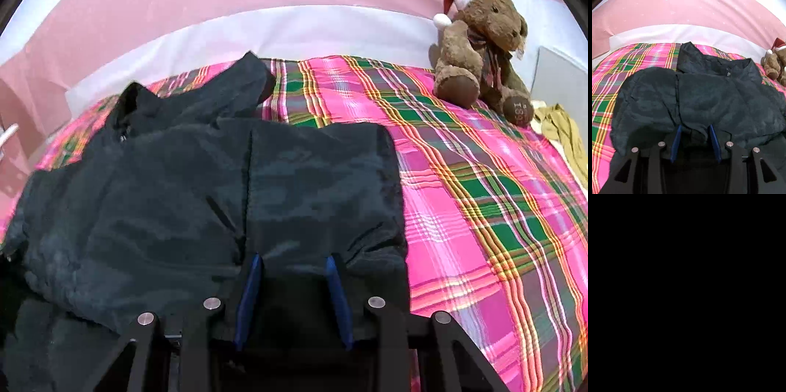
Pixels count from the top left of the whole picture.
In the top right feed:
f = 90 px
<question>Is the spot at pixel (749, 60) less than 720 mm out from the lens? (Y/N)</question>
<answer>Y</answer>
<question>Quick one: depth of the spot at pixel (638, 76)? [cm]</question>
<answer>Roughly 13.9 cm</answer>
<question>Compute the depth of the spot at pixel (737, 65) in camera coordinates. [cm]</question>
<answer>Roughly 27.9 cm</answer>
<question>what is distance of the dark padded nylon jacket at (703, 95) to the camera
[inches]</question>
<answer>Roughly 5.2 in</answer>
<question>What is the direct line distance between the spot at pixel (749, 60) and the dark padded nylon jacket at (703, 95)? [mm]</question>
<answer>Roughly 307 mm</answer>
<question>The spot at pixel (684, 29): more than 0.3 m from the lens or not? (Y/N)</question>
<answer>Y</answer>
